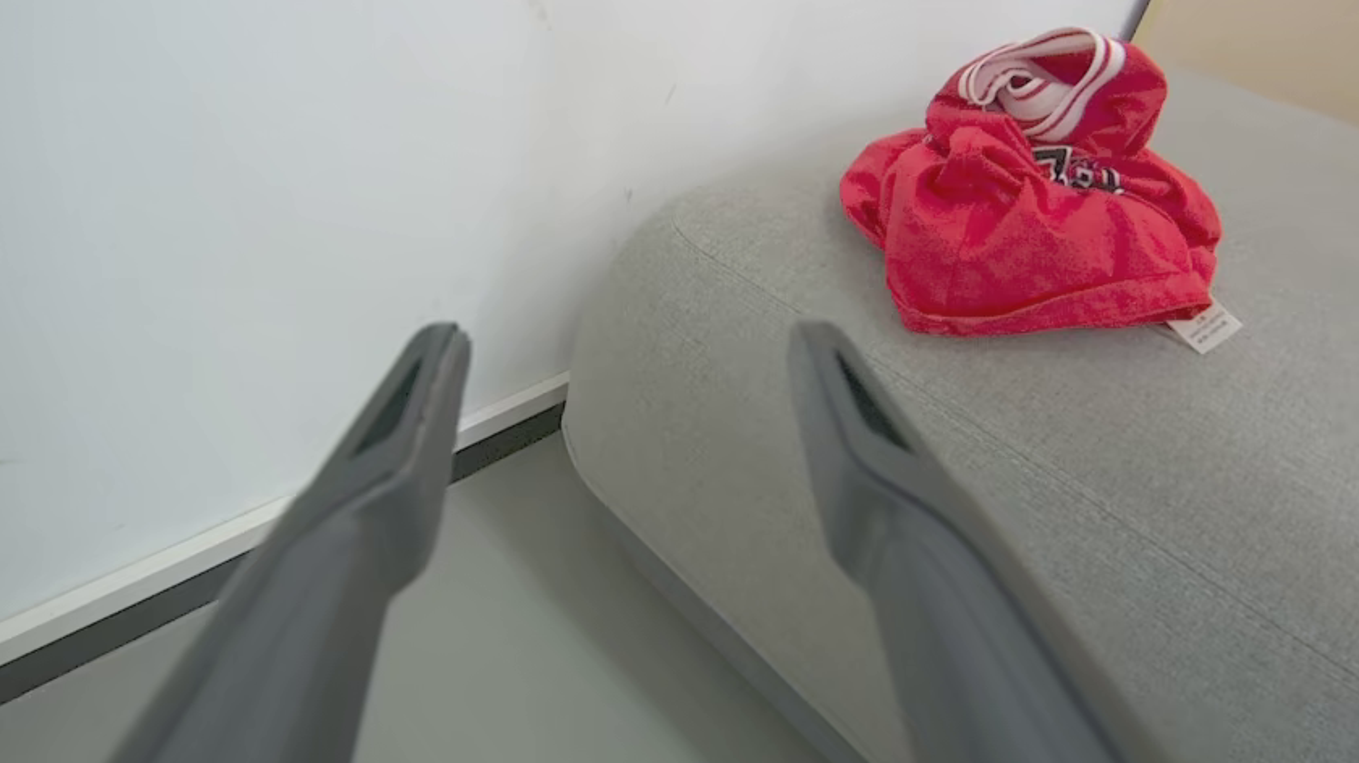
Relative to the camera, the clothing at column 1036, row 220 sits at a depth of 40 centimeters.
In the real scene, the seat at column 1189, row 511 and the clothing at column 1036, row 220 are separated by 15 centimeters, point to point.
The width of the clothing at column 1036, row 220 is 16 centimeters.
